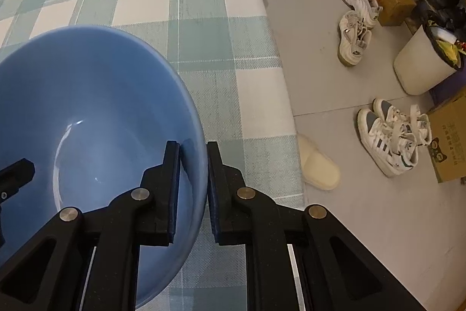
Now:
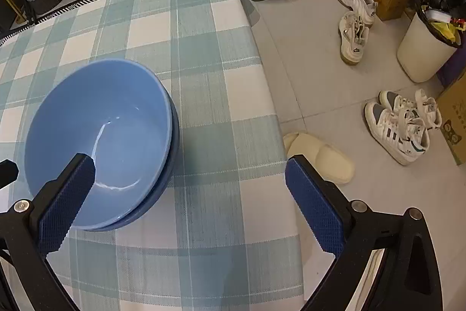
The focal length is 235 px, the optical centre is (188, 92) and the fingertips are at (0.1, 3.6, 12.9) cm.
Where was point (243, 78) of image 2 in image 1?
[259, 82]
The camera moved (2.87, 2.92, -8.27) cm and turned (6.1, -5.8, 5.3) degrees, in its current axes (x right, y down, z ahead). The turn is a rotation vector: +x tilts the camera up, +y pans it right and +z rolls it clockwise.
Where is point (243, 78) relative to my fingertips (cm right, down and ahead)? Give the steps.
In image 1: (259, 82)
Lens distortion: small
Without the rotation = (259, 82) rotated by (-6.1, 5.8, -5.3) degrees = (286, 99)
Parallax in x = 286 − 243 = 43 px
Pixels from centre = 286 − 188 = 98 px
Depth = (focal length × move right − pixels from centre × move ahead) / parallax = (235 × 2.87 − 98 × (-8.27)) / 43 = (674.45 − (-810.46)) / 43 = 1484.91 / 43 = 34.5 cm
Right of the camera = (x − centre x) × depth / focal length = (243 − 188) × 34.5 / 235 = 8.1 cm
Down from the camera = (y − centre y) × depth / focal length = (78 − 92) × 34.5 / 235 = -2.1 cm
Offset = (right, down, depth) − fingertips = (8.1, -2.1, 34.5) − (0.1, 3.6, 12.9) = (8.0, -5.7, 21.6) cm
Would the fingertips close on that exact spot? no
